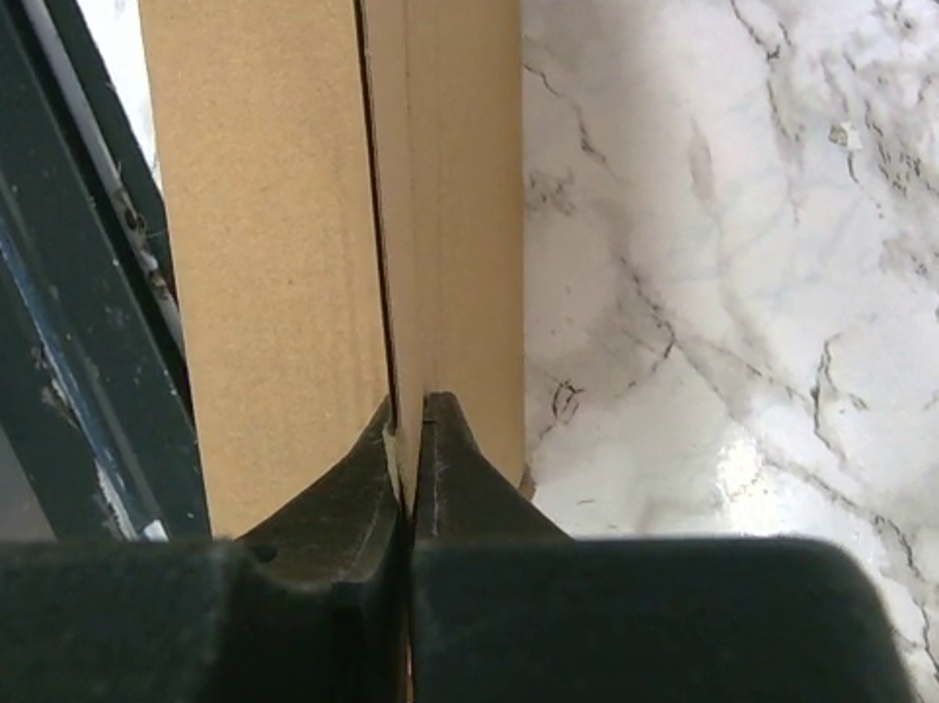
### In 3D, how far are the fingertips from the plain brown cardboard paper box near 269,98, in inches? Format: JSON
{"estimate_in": 2.5}

